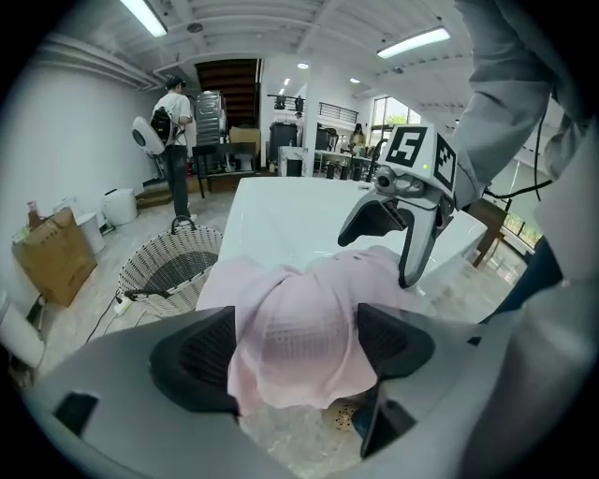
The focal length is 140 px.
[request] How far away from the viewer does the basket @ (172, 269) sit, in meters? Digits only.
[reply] 0.53
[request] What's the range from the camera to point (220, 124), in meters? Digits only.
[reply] 2.03
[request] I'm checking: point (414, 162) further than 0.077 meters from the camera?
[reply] Yes
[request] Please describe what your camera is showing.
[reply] In a bright indoor workspace, a gripper is at a pink cloth by the edge of a white table, with a second gripper close by and people in the background.
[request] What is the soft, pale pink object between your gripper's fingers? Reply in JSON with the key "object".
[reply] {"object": "cloth"}
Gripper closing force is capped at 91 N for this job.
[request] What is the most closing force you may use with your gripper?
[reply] You may use at most 91 N of closing force.
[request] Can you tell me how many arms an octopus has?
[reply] An octopus has eight arms.
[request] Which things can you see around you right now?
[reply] I can see a pink cloth, a white table, a woven basket, a brown paper bag, another gripper with black-and-white markers, and some people.
